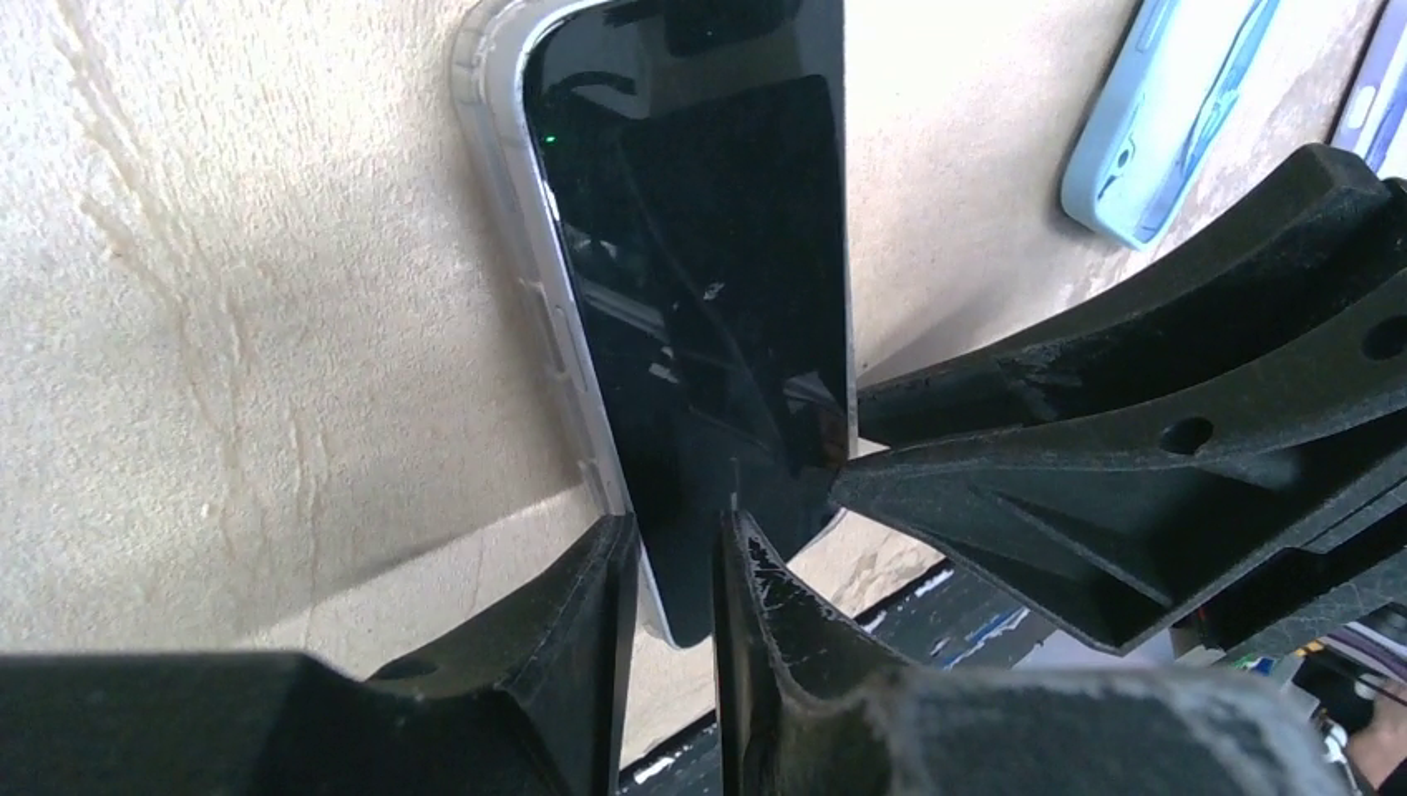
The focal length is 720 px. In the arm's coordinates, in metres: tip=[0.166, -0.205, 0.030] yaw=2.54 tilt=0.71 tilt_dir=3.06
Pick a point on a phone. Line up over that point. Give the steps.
Phone: at (652, 108)
Spot straight below the gripper: (655, 506)
Gap right in the image ≈ 0.004 m
Gap up in the image ≈ 0.079 m
Image right, in the arm's axes = (cos(yaw), sin(yaw)) = (cos(2.54), sin(2.54)) = (-0.824, 0.566)
Image up, in the arm's axes = (-sin(yaw), cos(yaw)) = (-0.566, -0.824)
Move = gap right × image right + gap up × image up = 0.004 × (-0.824, 0.566) + 0.079 × (-0.566, -0.824) = (-0.048, -0.063) m
Target = tip + move = (0.166, -0.205) + (-0.048, -0.063) = (0.118, -0.268) m
Distance to move = √((-0.048)² + (-0.063)²) = 0.079 m
Lined up already (within 0.02 m)? 0.079 ≥ 0.02, so no
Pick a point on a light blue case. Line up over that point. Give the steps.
Light blue case: at (1170, 95)
Spot straight below the gripper: (655, 506)
Gap right in the image ≈ 0.216 m
Gap up in the image ≈ 0.072 m
Image right, in the arm's axes = (cos(yaw), sin(yaw)) = (cos(2.54), sin(2.54)) = (-0.824, 0.566)
Image up, in the arm's axes = (-sin(yaw), cos(yaw)) = (-0.566, -0.824)
Move = gap right × image right + gap up × image up = 0.216 × (-0.824, 0.566) + 0.072 × (-0.566, -0.824) = (-0.219, 0.063) m
Target = tip + move = (0.166, -0.205) + (-0.219, 0.063) = (-0.053, -0.142) m
Distance to move = √((-0.219)² + 0.063²) = 0.228 m
Lined up already (within 0.02 m)? 0.228 ≥ 0.02, so no
